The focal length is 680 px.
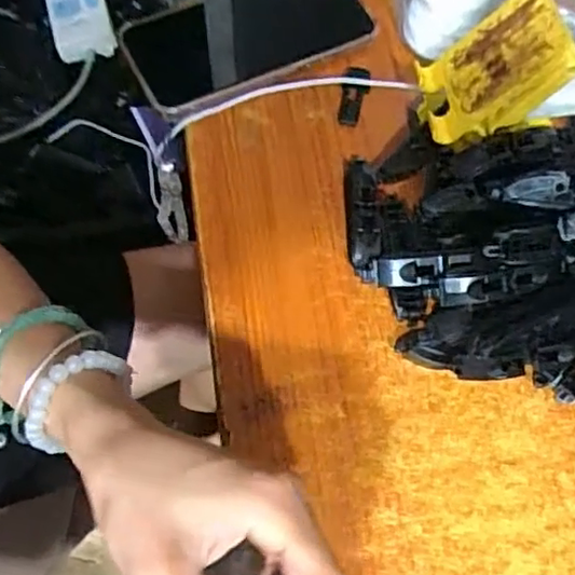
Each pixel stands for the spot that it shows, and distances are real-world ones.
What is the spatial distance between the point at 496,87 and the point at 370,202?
0.323 ft

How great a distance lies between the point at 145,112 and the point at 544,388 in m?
0.621

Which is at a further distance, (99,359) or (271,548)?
(99,359)

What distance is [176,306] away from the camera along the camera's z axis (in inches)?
20.50

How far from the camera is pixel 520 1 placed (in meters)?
0.396

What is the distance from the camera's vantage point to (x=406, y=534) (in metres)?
0.353

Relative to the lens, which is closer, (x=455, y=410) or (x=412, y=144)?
(x=455, y=410)

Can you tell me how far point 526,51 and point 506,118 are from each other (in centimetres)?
5.2

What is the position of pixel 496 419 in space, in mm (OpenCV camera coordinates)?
(118, 74, 384)

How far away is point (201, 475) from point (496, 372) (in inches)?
7.35

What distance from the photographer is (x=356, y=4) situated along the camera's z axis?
497 mm

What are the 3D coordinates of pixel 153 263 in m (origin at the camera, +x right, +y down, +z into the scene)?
(-0.105, -0.019, 0.534)

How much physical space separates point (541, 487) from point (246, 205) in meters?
0.235

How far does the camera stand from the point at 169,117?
1.463ft

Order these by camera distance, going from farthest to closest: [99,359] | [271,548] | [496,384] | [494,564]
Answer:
1. [496,384]
2. [494,564]
3. [99,359]
4. [271,548]

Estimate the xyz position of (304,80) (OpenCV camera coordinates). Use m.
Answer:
(0.011, -0.136, 0.450)

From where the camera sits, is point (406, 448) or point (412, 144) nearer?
point (406, 448)

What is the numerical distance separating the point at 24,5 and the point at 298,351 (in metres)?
0.772

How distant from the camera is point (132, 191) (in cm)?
77.2

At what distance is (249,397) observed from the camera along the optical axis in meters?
0.378

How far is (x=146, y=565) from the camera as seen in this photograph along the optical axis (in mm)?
232

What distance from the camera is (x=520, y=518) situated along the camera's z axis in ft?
1.186

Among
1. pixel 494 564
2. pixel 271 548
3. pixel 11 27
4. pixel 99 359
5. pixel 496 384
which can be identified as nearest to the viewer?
pixel 271 548
